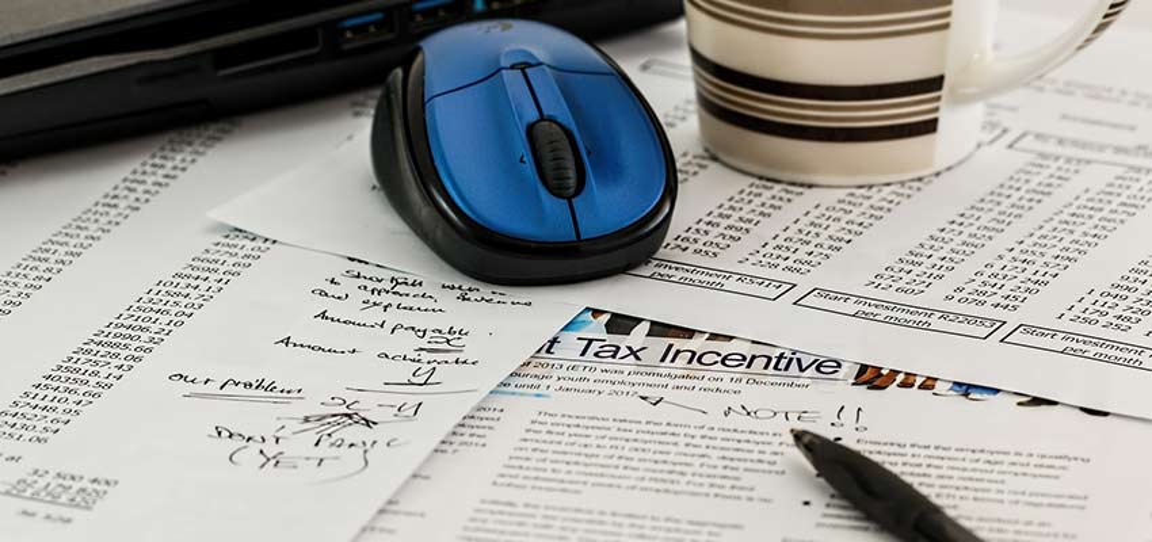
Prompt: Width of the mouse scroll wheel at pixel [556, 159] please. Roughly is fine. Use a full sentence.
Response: The physical width of the mouse scroll wheel at pixel [556, 159] comes out to 1 cm.

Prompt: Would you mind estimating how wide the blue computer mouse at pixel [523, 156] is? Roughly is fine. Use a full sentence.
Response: The width across the blue computer mouse at pixel [523, 156] works out to 6 cm.

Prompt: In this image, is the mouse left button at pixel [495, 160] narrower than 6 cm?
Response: Yes.

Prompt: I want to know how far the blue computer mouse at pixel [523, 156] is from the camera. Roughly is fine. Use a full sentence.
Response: The blue computer mouse at pixel [523, 156] sits 48 cm from the camera.

